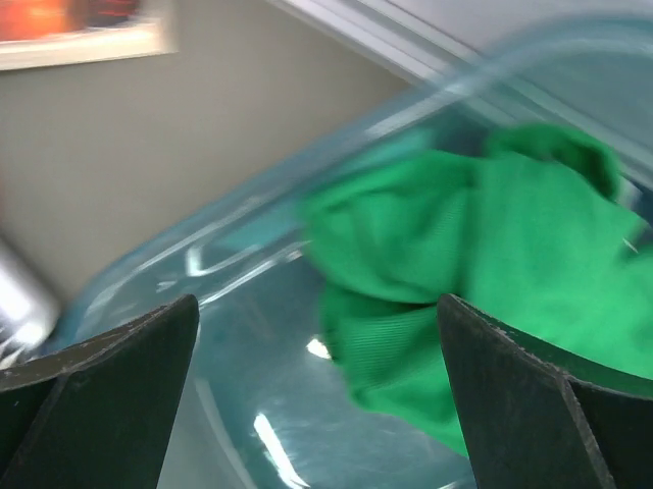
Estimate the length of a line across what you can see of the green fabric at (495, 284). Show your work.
True span ≈ 17.8 cm
Edge pixels: (327, 344), (637, 234)
Span in the image = sqrt((637 - 327)^2 + (344 - 234)^2) = 329 px
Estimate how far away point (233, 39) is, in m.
0.28
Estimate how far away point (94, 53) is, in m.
0.28
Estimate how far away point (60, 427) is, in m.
0.07
